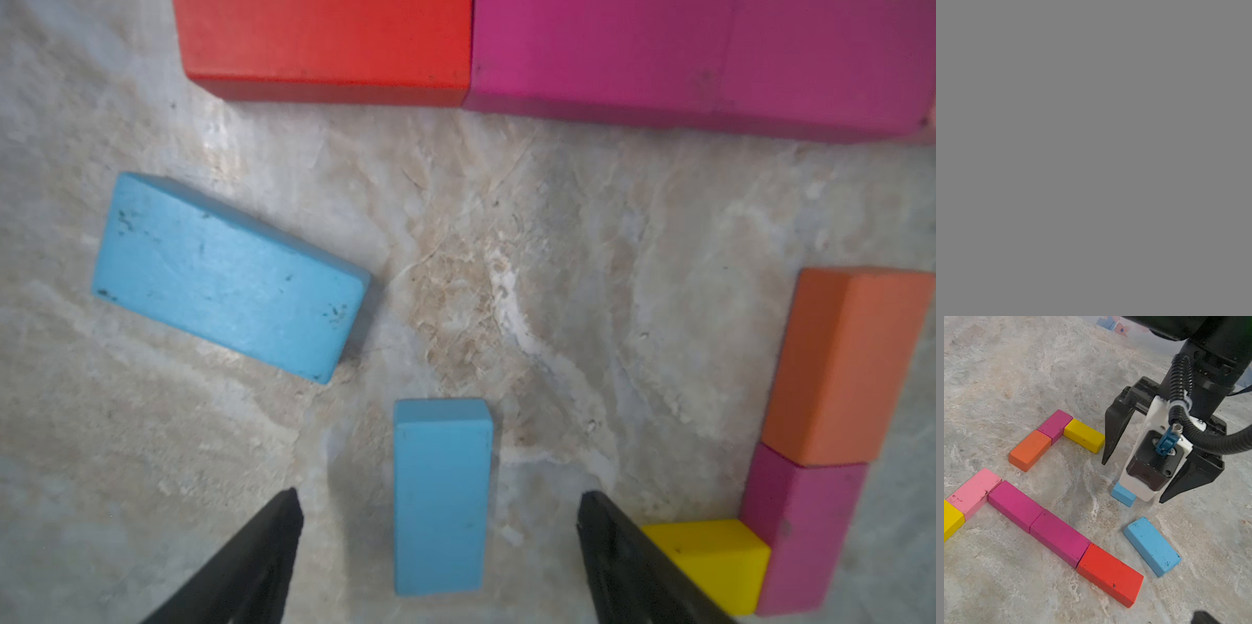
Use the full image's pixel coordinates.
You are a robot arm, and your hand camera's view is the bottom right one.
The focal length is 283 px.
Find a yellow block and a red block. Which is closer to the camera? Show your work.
Yellow block: at (1084, 435), depth ≈ 40.7 cm
Red block: at (1111, 574), depth ≈ 27.5 cm
Comparison: 27.5 < 40.7
Closer to the camera: red block
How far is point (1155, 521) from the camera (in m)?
0.34
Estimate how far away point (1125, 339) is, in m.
0.66
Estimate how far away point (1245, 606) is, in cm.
28.8
